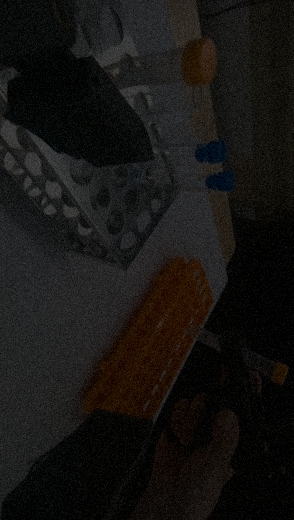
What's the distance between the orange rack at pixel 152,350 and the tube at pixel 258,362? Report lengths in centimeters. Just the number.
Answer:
12.5
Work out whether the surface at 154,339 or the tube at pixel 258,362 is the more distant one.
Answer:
surface at 154,339
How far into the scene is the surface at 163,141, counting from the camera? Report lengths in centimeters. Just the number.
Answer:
20.8
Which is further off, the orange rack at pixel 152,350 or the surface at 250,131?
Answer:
surface at 250,131
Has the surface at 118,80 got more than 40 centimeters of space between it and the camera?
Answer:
nope
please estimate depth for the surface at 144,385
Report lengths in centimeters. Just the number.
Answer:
34.3
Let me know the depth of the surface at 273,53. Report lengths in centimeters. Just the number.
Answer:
118.8
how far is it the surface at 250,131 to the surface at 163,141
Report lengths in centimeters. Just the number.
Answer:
240.9
